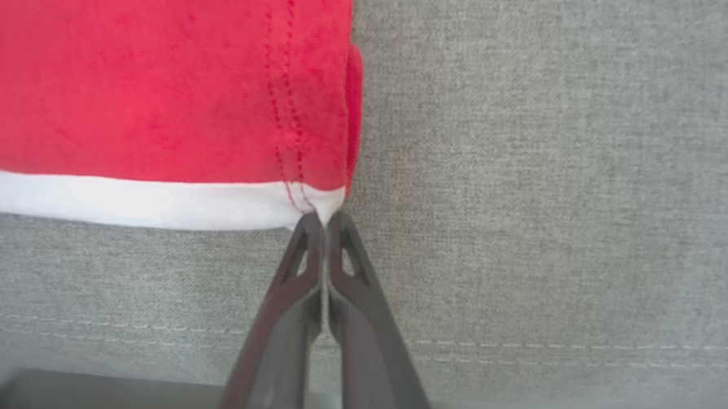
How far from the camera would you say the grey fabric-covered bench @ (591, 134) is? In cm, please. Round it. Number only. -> 10
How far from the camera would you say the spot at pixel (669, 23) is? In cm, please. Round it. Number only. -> 10
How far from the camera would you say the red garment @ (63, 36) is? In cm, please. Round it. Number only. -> 9
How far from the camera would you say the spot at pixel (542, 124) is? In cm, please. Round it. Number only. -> 10
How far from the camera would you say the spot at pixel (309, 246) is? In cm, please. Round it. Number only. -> 9
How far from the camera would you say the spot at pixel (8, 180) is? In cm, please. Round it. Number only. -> 10
